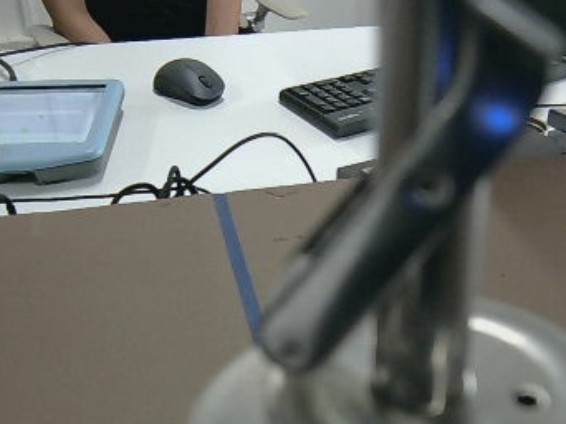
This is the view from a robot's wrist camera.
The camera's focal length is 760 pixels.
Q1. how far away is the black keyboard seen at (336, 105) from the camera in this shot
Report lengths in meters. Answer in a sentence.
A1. Measured from the camera, the black keyboard seen at (336, 105) is 0.964 meters away.

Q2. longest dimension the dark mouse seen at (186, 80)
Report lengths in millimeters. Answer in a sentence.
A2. The maximum extent of the dark mouse seen at (186, 80) is roughly 92 millimeters.

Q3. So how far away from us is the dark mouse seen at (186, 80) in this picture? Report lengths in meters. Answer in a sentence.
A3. The dark mouse seen at (186, 80) sits 1.006 meters from the camera.

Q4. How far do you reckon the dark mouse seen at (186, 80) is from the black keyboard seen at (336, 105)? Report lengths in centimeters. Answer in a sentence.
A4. The distance of the dark mouse seen at (186, 80) from the black keyboard seen at (336, 105) is about 20.7 centimeters.

